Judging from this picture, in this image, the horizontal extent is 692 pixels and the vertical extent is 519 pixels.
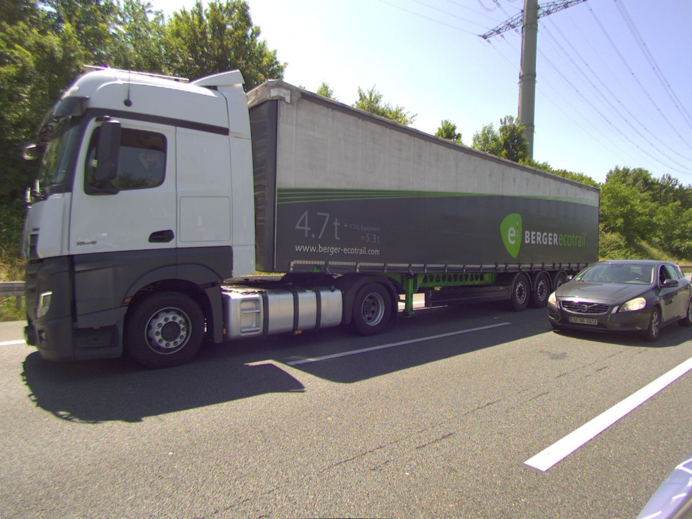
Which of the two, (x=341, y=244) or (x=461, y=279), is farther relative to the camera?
(x=461, y=279)

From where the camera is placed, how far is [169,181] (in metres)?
5.80

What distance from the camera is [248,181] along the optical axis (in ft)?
20.6

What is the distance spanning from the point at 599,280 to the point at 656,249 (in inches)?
2254

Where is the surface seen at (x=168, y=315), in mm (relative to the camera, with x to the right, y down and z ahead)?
(-2268, 697, 5509)

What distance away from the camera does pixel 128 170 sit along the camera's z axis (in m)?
5.07

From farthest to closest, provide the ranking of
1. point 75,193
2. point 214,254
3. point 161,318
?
point 214,254, point 161,318, point 75,193

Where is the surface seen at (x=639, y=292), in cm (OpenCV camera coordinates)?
(525, 57, 769)

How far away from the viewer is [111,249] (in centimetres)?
514

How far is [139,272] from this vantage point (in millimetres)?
5275

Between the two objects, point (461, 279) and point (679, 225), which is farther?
point (679, 225)

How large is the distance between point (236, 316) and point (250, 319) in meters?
0.21

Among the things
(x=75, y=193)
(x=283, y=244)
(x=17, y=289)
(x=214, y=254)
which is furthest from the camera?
(x=17, y=289)

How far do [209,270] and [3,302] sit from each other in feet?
24.4

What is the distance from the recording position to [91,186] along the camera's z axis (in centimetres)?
503

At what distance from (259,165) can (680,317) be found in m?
8.78

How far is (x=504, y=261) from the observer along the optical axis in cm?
1094

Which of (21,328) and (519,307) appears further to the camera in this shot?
(519,307)

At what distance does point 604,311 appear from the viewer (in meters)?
7.64

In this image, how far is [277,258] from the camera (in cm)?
665

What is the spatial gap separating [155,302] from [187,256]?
69cm

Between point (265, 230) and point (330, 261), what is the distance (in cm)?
118

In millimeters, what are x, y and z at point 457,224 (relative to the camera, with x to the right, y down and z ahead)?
(2493, -752, 9602)
